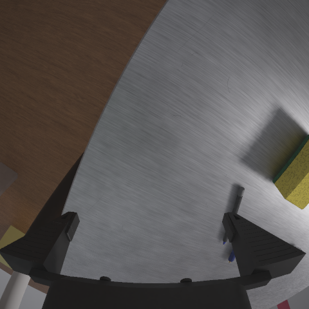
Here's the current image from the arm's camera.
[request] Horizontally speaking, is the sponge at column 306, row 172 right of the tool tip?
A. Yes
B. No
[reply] A
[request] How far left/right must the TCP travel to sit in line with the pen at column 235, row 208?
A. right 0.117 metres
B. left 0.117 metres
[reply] A
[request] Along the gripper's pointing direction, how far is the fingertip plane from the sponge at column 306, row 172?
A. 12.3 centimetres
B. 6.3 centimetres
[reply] B
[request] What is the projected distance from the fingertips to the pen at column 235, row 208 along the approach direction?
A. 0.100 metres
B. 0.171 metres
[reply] A
